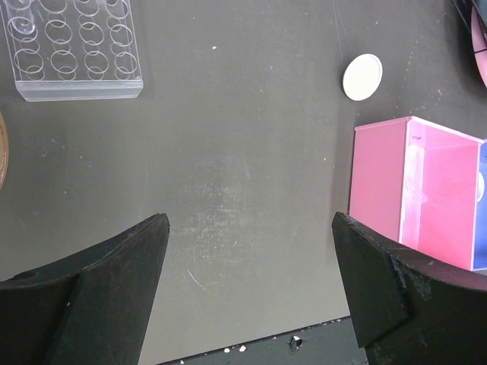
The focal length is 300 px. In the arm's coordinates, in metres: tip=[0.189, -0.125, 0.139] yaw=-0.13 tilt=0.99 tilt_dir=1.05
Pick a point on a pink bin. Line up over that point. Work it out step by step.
Pink bin: pixel (415, 174)
Where the gripper would land: (177, 206)
Error right in the image: about 0.338 m
Error up in the image: about 0.035 m
Image right, in the arm's axes = (cos(yaw), sin(yaw)) = (cos(-0.13), sin(-0.13)) = (0.992, -0.130)
Image up, in the arm's axes = (-sin(yaw), cos(yaw)) = (0.130, 0.992)
Move = error right * image right + error up * image up = 0.338 * (0.992, -0.130) + 0.035 * (0.130, 0.992) = (0.340, -0.009) m
Goal = tip + move = (0.189, -0.125) + (0.340, -0.009) = (0.529, -0.134) m
Distance to move = sqrt(0.340^2 + (-0.009)^2) = 0.340 m
Lined up before the move (within 0.02 m)? 0.340 >= 0.02, so no
